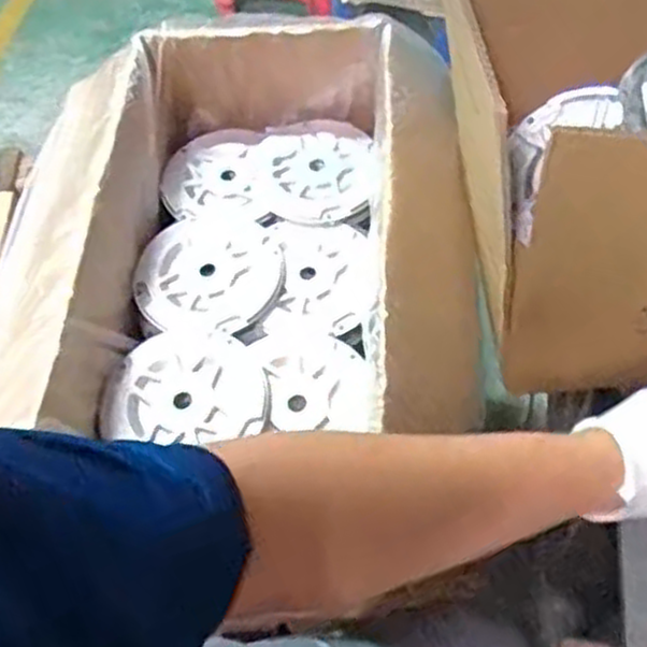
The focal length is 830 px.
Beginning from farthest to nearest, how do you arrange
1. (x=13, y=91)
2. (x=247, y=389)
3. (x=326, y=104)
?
1. (x=13, y=91)
2. (x=326, y=104)
3. (x=247, y=389)

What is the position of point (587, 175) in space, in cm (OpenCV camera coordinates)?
(20.0, -11.2, 61.7)

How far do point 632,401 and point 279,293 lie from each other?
0.35 metres

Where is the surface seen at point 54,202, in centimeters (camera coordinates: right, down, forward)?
(-23.9, -10.9, 74.8)

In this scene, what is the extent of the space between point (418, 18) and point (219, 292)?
1.02m

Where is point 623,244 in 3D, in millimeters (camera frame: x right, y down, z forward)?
(242, -64, 659)

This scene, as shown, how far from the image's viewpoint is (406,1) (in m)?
1.55

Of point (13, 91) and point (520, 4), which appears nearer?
point (520, 4)

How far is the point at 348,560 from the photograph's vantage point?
1.433 ft

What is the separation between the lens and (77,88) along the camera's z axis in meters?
0.84

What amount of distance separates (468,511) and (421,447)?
4.2cm

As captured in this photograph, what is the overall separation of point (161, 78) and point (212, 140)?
0.10 meters

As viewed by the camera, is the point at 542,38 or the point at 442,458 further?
the point at 542,38

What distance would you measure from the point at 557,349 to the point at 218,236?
0.33 meters

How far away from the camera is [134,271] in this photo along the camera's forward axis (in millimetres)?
777

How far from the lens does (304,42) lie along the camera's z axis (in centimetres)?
82.1

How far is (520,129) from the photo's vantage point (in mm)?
630

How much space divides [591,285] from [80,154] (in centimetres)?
47.1

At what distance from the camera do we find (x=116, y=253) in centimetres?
73.9

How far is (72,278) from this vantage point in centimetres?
68.1

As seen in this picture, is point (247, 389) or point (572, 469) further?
point (247, 389)

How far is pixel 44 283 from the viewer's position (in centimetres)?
69.1

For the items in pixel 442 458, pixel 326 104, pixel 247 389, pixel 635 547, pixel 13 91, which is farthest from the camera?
pixel 13 91
